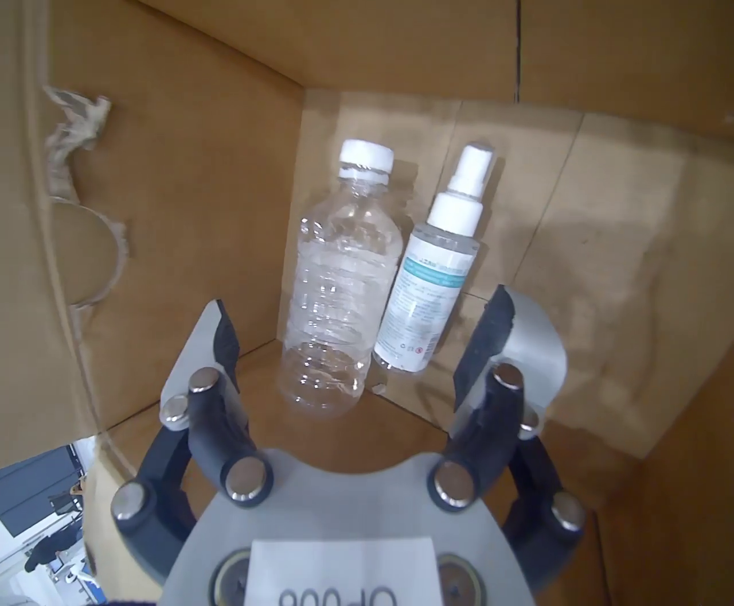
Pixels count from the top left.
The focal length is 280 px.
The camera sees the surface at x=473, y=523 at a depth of 0.05 m.
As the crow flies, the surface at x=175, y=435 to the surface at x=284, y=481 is 0.04 m.
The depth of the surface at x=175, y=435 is 0.08 m.
